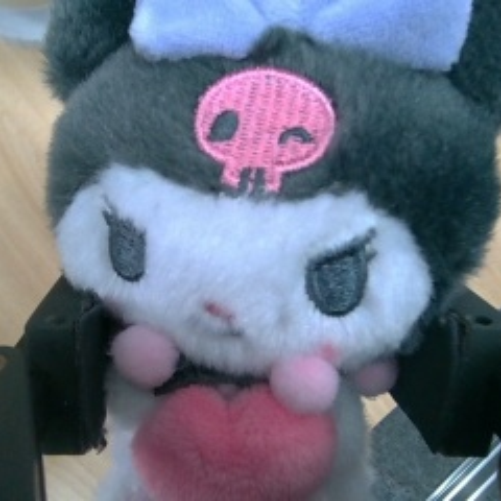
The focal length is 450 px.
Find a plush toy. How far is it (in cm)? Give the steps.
Position in the image: (276, 184)
Opposite edges: (59, 250), (483, 250)
Size in pixels = 483 - 59 = 424 px
Physical size ~ 6.8 cm
Depth = focal length * physical size / size in pixels = 450 * 6.8 / 424 = 7.2 cm
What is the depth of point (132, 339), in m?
0.08
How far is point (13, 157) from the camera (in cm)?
28.9
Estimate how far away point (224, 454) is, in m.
0.07
